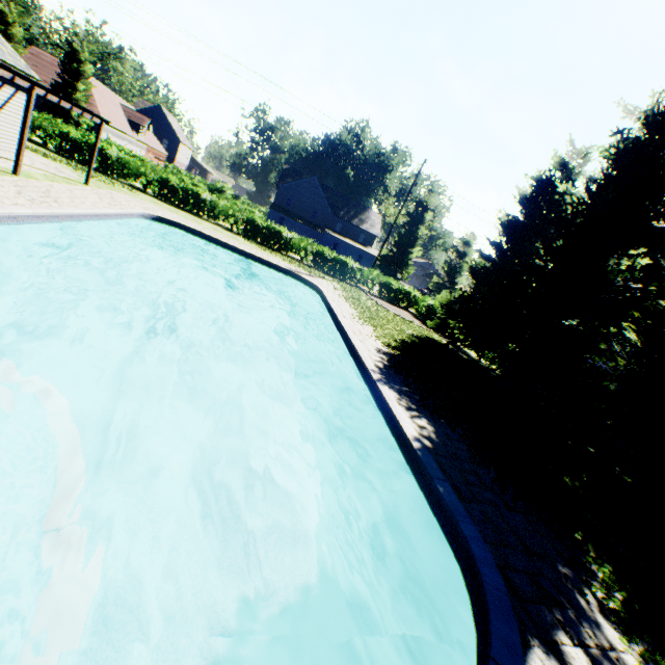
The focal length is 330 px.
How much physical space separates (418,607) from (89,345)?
30.8 ft

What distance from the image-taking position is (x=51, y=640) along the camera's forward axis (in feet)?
10.6

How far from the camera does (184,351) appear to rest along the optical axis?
10891 mm

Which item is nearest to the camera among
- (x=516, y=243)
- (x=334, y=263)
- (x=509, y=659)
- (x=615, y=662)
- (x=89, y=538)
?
(x=509, y=659)

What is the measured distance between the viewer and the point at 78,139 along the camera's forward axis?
74.3 feet

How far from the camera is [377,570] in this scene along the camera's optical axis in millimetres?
6012

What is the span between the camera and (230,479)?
21.4 ft

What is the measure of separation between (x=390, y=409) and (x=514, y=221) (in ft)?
50.1

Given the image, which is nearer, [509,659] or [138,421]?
[509,659]

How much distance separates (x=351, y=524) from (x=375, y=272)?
25.3 meters

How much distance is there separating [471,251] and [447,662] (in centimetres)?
7310

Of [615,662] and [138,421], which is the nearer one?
[615,662]

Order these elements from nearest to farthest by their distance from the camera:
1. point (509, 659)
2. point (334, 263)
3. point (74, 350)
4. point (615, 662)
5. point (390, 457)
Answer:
point (509, 659), point (615, 662), point (390, 457), point (74, 350), point (334, 263)

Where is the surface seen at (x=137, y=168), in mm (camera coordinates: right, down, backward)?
(-13916, -11689, -23750)

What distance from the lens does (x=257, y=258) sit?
19.9 meters

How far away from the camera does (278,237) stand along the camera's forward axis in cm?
2697

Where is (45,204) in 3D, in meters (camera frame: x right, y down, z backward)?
(-8.81, -3.93, -10.20)

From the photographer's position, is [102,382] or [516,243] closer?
[102,382]

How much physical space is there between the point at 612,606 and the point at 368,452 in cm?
452

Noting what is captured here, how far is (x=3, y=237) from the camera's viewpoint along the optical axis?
8.34m

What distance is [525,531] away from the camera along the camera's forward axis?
534cm

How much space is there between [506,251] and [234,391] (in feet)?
51.7

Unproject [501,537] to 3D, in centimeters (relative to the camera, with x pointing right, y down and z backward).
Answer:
(249, 303, -491)
